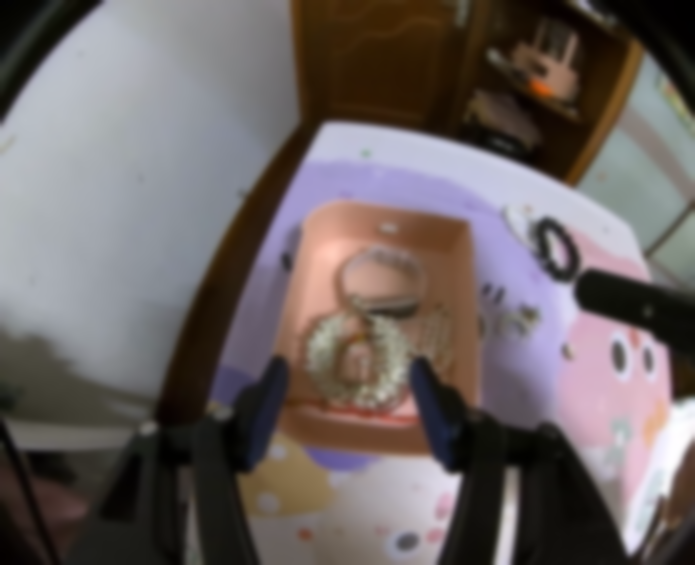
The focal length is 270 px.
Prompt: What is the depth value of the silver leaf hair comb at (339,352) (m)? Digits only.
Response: 0.180

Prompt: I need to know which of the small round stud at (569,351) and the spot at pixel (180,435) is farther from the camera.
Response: small round stud at (569,351)

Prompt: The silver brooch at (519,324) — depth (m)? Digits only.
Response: 0.213

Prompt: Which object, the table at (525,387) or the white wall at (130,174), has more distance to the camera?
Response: white wall

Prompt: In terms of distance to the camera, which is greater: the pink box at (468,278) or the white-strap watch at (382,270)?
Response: white-strap watch

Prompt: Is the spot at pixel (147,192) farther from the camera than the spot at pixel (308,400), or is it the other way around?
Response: spot at pixel (147,192)

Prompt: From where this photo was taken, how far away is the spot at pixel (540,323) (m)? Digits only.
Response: 0.214

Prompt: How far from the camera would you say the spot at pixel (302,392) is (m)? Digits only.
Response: 0.182

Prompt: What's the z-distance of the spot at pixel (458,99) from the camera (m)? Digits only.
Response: 1.029

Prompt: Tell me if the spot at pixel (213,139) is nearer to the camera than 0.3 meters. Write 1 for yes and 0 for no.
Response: 0

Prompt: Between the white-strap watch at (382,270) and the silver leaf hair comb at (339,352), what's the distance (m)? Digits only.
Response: 0.087

